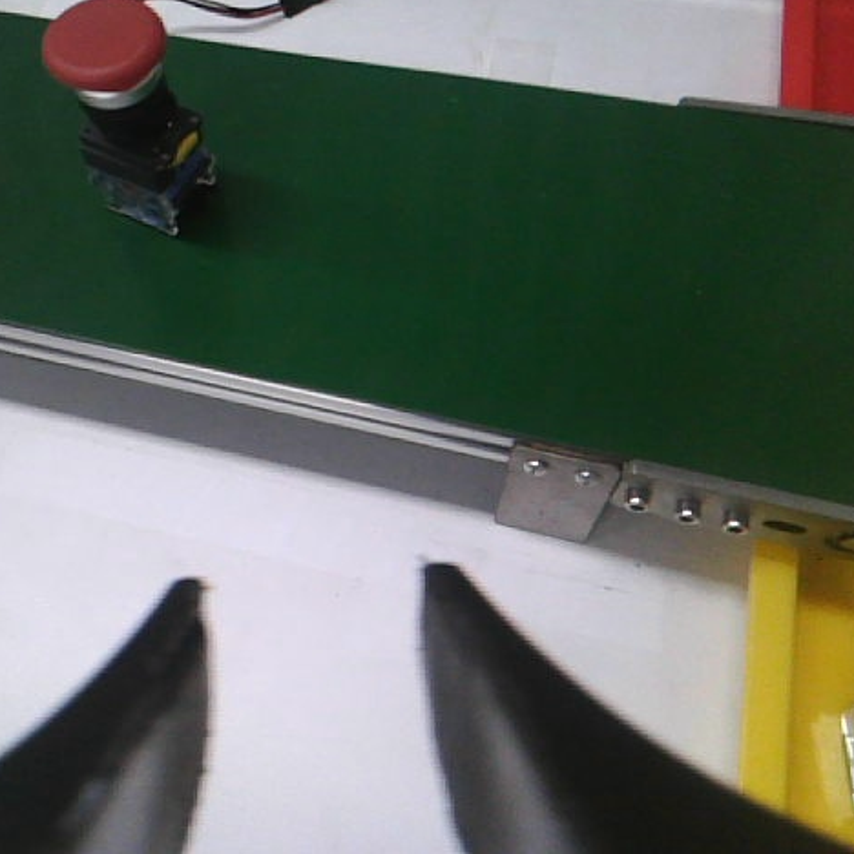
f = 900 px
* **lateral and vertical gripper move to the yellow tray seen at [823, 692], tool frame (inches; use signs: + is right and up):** [+7, -5]
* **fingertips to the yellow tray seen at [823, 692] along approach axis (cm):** 15
